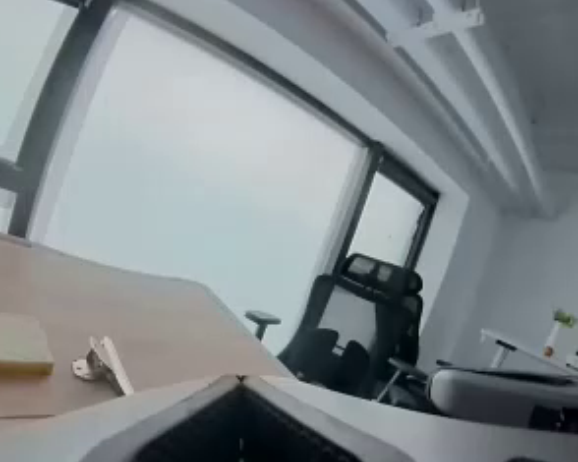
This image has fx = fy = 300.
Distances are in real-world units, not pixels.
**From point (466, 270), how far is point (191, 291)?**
About 2431mm

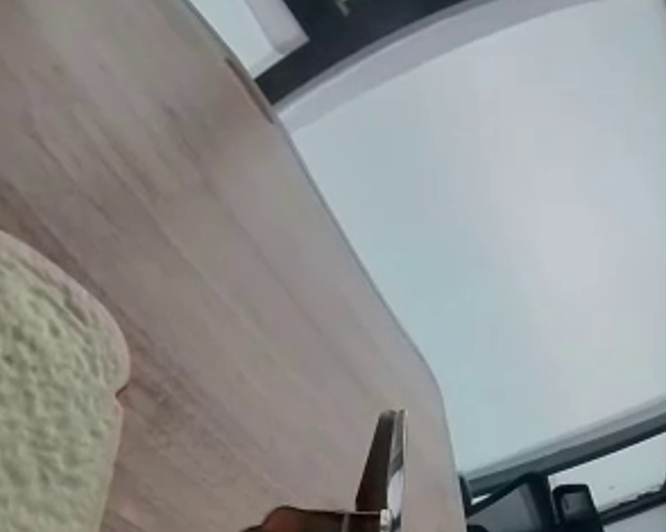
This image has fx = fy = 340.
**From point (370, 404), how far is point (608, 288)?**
About 1016mm

